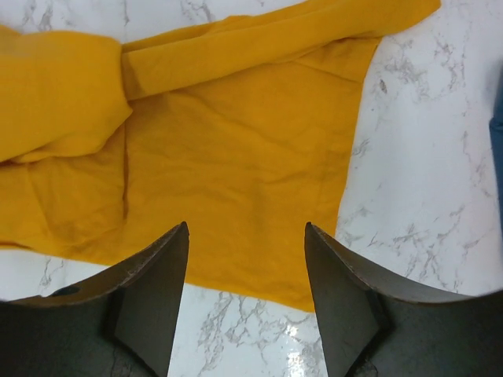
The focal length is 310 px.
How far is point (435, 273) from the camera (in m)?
0.285
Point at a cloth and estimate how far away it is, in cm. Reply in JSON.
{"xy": [215, 126], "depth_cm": 27.9}
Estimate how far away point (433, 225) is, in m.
0.286
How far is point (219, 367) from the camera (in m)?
0.274
